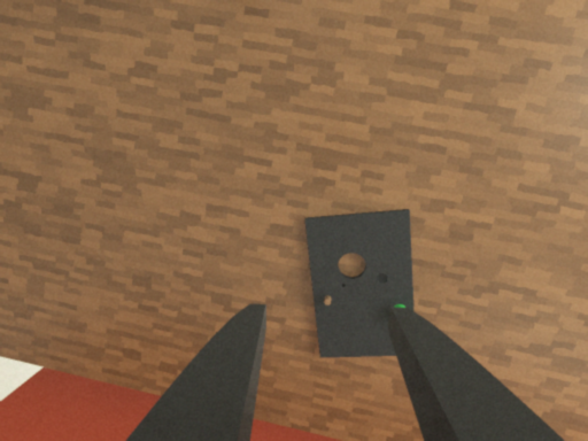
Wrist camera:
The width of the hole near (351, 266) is 36 millimetres.
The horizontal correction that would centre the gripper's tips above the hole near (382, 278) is 136 millimetres.
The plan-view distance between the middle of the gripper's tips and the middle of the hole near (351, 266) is 108 millimetres.
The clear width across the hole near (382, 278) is 14 millimetres.
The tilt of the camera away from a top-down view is 15°.
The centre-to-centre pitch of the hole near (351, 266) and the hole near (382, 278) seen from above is 42 millimetres.
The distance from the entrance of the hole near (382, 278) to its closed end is 3 millimetres.
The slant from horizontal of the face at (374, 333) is 0°.
